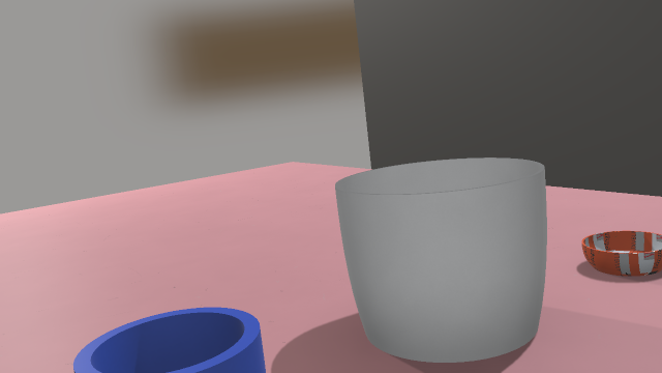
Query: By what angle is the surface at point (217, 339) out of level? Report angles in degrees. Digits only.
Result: 90
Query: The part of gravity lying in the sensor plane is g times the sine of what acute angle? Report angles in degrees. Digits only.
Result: 81
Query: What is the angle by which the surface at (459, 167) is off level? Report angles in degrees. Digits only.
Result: 90
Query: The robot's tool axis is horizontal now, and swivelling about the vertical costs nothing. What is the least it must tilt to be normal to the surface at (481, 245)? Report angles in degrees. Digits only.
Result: 2
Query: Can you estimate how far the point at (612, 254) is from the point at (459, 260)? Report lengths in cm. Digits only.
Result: 14.5
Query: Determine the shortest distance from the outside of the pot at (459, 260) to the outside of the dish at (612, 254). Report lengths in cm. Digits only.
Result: 6.2
